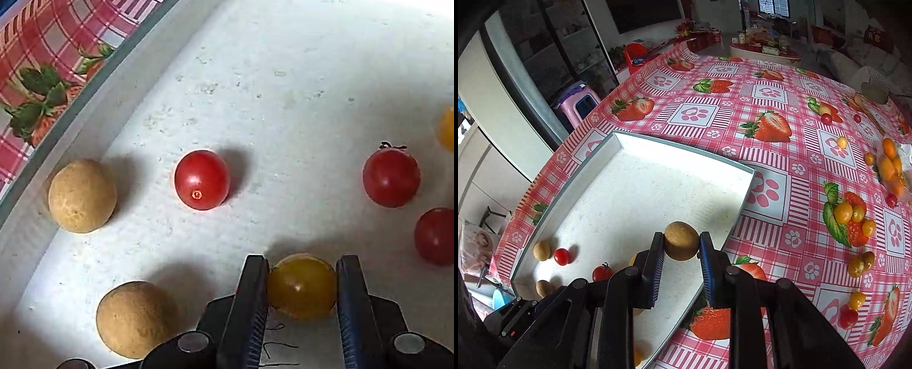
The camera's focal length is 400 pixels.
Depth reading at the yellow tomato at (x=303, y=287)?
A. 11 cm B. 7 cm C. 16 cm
A

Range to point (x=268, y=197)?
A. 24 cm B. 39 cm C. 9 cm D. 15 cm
D

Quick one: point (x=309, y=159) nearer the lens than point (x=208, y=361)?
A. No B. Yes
A

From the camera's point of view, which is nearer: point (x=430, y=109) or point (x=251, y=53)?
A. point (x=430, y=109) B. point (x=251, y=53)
A

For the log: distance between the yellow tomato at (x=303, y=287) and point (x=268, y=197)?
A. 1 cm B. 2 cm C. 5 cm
C

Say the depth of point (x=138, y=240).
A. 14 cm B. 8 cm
A

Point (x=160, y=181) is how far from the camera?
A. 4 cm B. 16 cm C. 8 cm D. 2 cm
B

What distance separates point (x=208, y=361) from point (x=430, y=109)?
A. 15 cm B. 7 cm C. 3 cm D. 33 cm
A

